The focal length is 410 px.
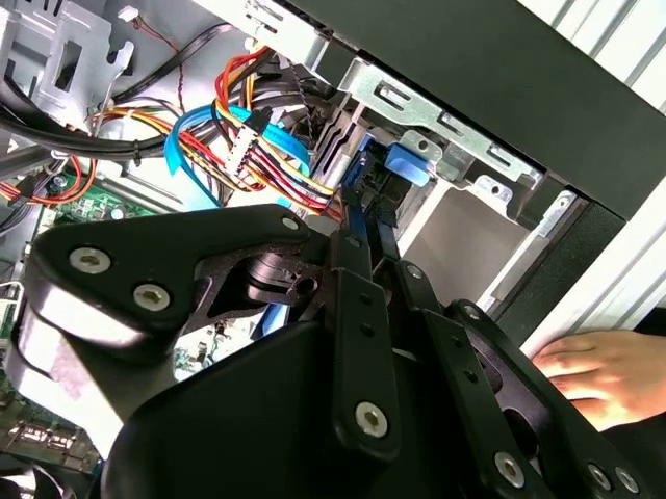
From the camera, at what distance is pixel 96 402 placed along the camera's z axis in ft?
0.212

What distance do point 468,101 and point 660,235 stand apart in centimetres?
34.4

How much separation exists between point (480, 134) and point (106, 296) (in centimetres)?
12.8

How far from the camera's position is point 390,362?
0.079 m

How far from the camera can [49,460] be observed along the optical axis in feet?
1.109

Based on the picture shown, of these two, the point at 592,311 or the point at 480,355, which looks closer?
the point at 480,355

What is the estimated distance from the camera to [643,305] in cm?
39.9

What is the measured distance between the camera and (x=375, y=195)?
0.166 metres

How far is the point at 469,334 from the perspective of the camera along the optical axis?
0.114 meters

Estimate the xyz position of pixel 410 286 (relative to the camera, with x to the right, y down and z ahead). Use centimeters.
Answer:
(2.3, 1.1, 11.7)

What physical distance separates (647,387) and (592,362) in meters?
0.048

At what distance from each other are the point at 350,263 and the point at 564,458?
63 mm

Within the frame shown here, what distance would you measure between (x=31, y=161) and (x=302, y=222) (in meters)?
0.219

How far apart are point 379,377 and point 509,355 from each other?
5.2 cm

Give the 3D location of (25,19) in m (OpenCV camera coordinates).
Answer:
(-0.188, -0.141, 0.251)

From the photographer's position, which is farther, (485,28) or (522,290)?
(522,290)

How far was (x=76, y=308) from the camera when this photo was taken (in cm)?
6.4

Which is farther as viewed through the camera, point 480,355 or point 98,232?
point 480,355

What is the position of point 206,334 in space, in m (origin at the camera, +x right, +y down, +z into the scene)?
(-0.106, 0.074, 0.349)

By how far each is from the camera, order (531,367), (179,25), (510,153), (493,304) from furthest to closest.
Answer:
(179,25)
(493,304)
(510,153)
(531,367)

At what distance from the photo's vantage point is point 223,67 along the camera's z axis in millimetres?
277

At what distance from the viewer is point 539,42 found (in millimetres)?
130

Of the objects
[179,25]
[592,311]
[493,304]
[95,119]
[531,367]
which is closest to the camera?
[531,367]
